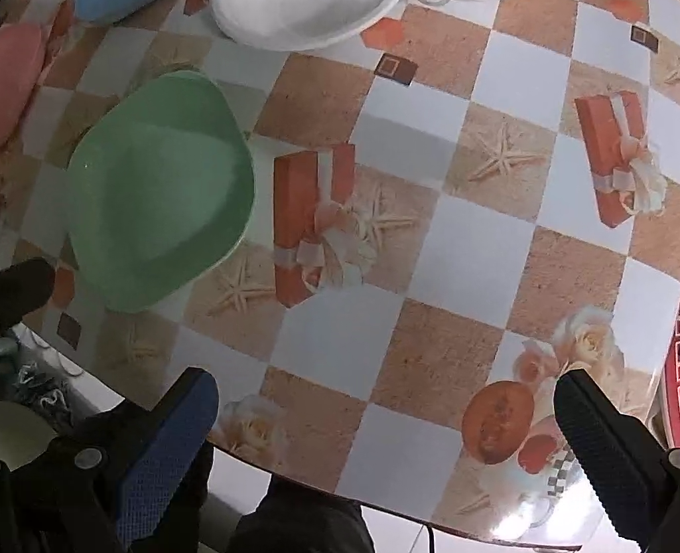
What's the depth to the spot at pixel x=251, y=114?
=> approx. 25.2 centimeters
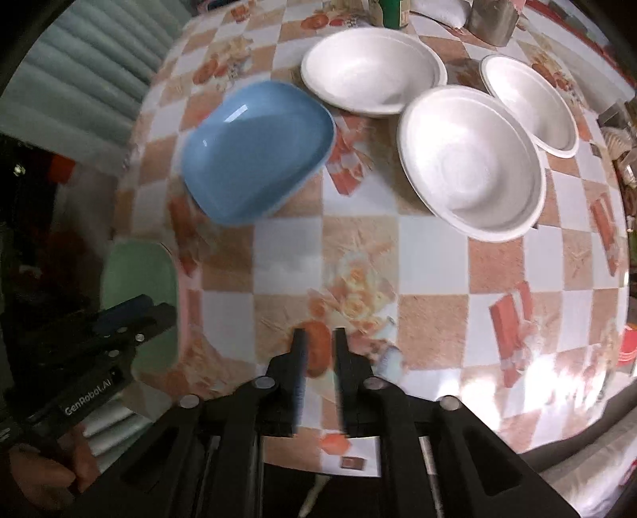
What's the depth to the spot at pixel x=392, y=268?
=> approx. 19.4 centimeters
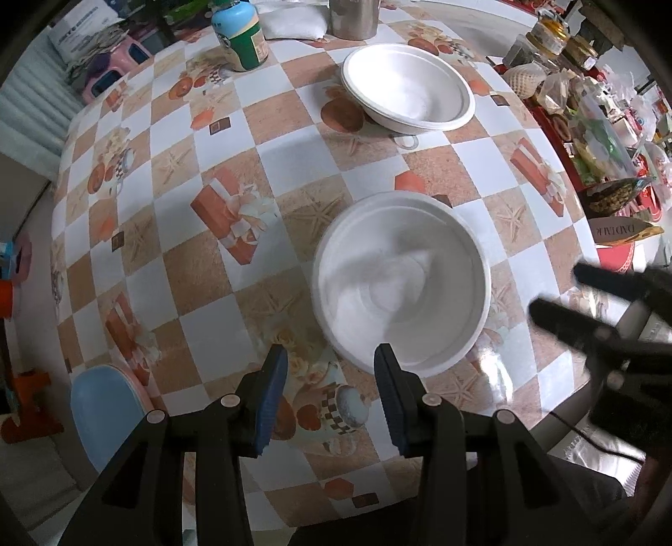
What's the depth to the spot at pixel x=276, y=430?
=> approx. 20.4 centimeters
